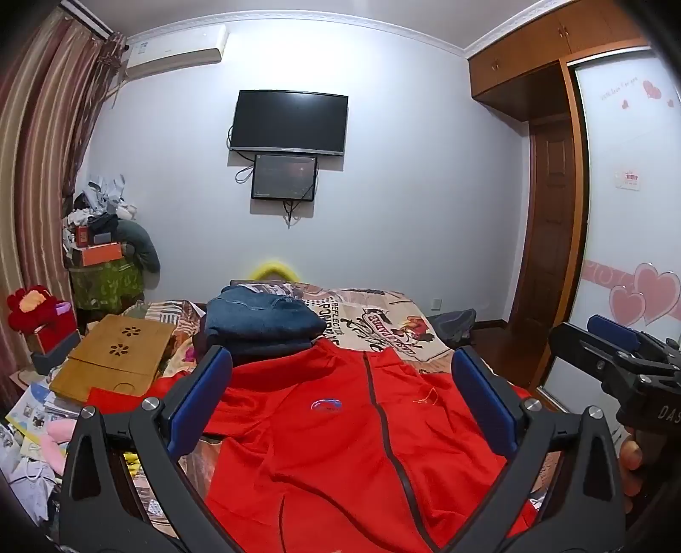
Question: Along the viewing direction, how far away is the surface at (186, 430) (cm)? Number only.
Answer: 7

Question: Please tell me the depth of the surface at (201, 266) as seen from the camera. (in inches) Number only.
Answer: 63

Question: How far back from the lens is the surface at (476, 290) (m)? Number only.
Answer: 2.05

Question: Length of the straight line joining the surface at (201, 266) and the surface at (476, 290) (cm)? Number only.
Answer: 218

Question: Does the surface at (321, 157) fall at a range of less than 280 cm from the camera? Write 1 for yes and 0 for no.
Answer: 1

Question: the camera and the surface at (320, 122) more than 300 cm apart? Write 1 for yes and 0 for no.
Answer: 0

